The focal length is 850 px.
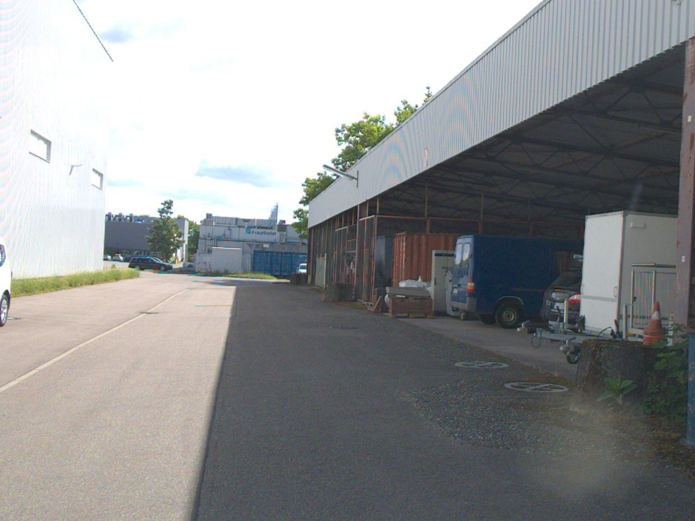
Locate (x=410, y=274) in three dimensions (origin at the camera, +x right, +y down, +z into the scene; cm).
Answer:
(216, 45, 2904)

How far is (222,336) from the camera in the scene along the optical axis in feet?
56.9

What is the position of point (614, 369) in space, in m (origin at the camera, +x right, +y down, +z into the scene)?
(2.73, 1.05, 8.66)

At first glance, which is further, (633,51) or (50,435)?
(633,51)

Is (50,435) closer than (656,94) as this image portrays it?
Yes

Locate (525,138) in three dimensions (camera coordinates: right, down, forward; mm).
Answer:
(5111, -3344, 24445)

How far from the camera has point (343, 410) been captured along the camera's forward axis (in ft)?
29.3

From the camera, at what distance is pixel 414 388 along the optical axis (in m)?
10.7

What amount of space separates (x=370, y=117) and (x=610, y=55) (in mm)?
61274

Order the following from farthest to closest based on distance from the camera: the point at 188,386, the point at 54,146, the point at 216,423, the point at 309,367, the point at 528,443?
1. the point at 54,146
2. the point at 309,367
3. the point at 188,386
4. the point at 216,423
5. the point at 528,443

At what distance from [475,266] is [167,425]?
14.6 metres

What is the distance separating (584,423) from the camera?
8279 millimetres

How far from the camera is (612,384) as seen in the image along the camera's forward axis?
8576 millimetres

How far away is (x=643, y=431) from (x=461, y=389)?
3026 mm

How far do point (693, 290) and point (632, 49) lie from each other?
315cm

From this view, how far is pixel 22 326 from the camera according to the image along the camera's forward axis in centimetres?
1821

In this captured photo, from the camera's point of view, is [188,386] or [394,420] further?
[188,386]

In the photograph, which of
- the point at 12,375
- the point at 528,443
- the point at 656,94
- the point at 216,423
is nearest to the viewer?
the point at 528,443

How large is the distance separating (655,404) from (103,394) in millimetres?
6032

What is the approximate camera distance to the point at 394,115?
6947 centimetres

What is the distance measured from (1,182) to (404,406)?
28715mm

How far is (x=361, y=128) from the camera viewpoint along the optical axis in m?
70.6

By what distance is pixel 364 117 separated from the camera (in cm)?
7185
